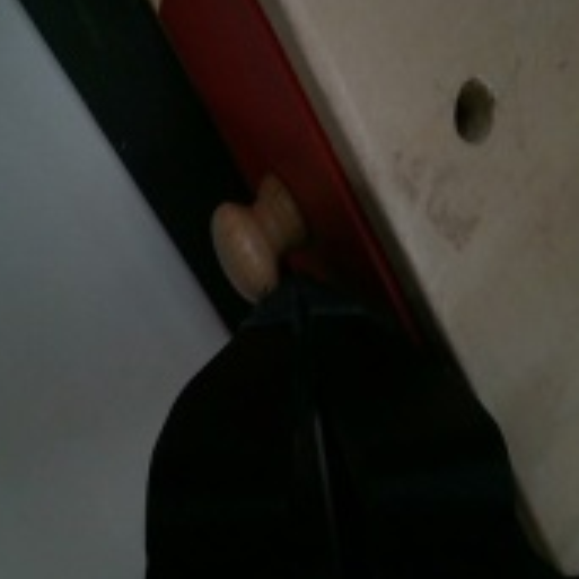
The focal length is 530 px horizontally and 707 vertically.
Question: Along the viewing direction, how far away is pixel (5, 66)?
Answer: Depth: 0.172 metres.

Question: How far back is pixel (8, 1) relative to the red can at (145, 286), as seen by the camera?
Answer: I can't answer that: there isn't a red can in the photo.

